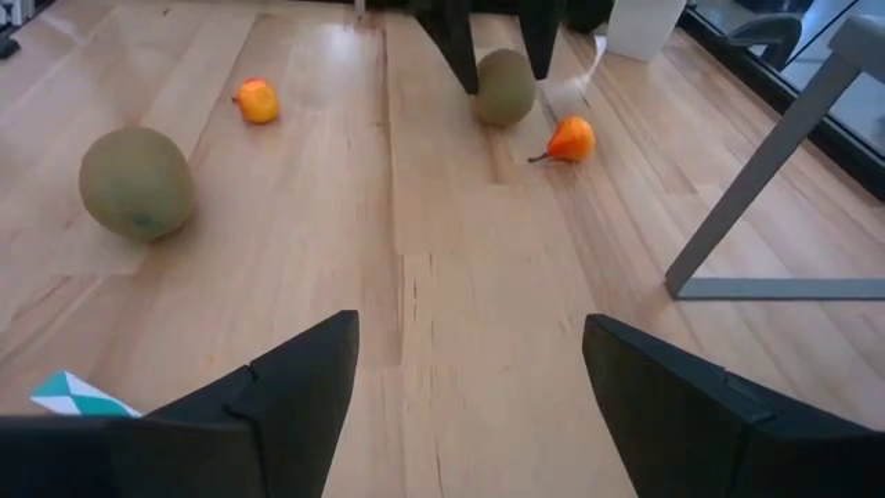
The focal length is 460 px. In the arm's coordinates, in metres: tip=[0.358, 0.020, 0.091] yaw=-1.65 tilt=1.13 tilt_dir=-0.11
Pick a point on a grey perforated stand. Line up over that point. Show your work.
Grey perforated stand: at (859, 40)
Spot straight below the gripper: (443, 478)
Error right in the picture ~ 0.131 m
Error up in the picture ~ 0.100 m
Picture right, in the arm's axes = (cos(yaw), sin(yaw)) = (cos(-1.65), sin(-1.65)) = (-0.079, -0.997)
Picture up, in the arm's axes = (-sin(yaw), cos(yaw)) = (0.997, -0.079)
Move = error right * picture right + error up * picture up = 0.131 * (-0.079, -0.997) + 0.100 * (0.997, -0.079) = (0.089, -0.139) m
Goal = tip + move = (0.358, 0.020) + (0.089, -0.139) = (0.447, -0.119) m
Distance to move = sqrt(0.089**2 + (-0.139)**2) = 0.165 m
Lined up before moving (within 0.02 m)? 0.165 >= 0.02, so no
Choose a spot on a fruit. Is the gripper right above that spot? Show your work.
Fruit: at (136, 181)
Spot straight below the gripper: (443, 478)
Error right in the picture ~ -0.161 m
Error up in the picture ~ 0.120 m
Picture right, in the arm's axes = (cos(yaw), sin(yaw)) = (cos(-1.65), sin(-1.65)) = (-0.079, -0.997)
Picture up, in the arm's axes = (-sin(yaw), cos(yaw)) = (0.997, -0.079)
Move = error right * picture right + error up * picture up = -0.161 * (-0.079, -0.997) + 0.120 * (0.997, -0.079) = (0.132, 0.151) m
Goal = tip + move = (0.358, 0.020) + (0.132, 0.151) = (0.490, 0.171) m
Distance to move = sqrt(0.132**2 + 0.151**2) = 0.201 m
Lined up (within 0.02 m)? 0.201 >= 0.02, so no
